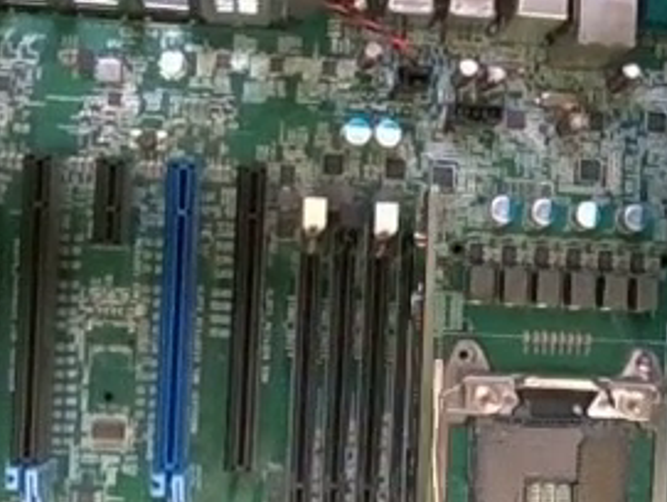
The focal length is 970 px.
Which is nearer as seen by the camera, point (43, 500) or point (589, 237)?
point (43, 500)

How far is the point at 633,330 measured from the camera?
301 millimetres

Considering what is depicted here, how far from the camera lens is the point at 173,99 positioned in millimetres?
293

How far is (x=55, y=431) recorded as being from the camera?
28.5 cm

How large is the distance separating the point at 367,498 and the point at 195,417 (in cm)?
5.7

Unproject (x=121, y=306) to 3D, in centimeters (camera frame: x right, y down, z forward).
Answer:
(-6.3, 1.7, 28.9)

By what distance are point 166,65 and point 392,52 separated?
6.8 centimetres

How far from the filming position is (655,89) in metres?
0.306

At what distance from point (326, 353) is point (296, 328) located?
0.038ft

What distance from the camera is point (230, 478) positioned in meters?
0.288

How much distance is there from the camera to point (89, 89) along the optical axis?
292mm

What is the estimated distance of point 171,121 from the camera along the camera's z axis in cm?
29.3

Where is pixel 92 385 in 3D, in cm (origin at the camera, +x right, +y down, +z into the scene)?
(-7.2, 4.0, 28.7)

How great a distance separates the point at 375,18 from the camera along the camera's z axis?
0.977ft

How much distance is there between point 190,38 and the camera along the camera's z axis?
295 mm

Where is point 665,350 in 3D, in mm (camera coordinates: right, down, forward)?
(104, 31, 301)

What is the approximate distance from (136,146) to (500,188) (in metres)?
0.111

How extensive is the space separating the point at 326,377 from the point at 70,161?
0.100 metres

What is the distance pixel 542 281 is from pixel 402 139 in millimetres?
61
